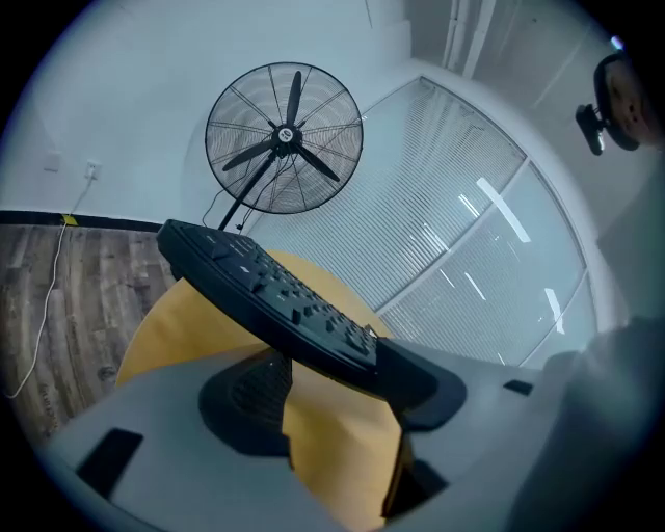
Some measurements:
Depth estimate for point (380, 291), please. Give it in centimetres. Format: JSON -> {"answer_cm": 90.1}
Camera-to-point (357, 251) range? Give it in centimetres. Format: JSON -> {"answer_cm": 93.1}
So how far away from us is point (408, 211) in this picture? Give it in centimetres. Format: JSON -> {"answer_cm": 84.2}
